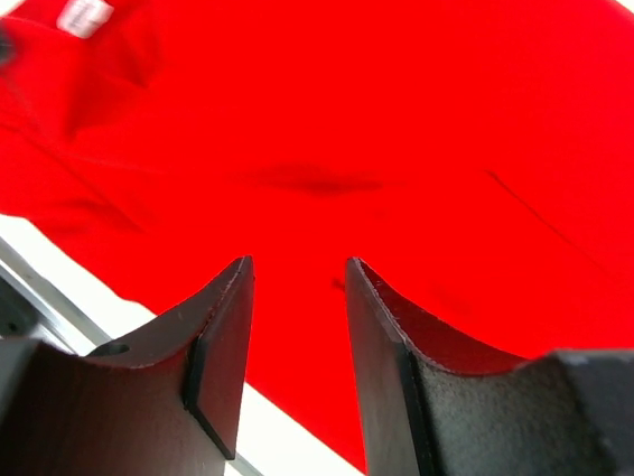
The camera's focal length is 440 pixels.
Prompt: If someone said the camera shows the small white tag near <87, 11> on the gripper's right, would you agree or disagree?
Response: disagree

Prompt: If the robot shifts sideways to the camera's left, does it go toward or away from the red cloth near <423, 106>?
Response: away from

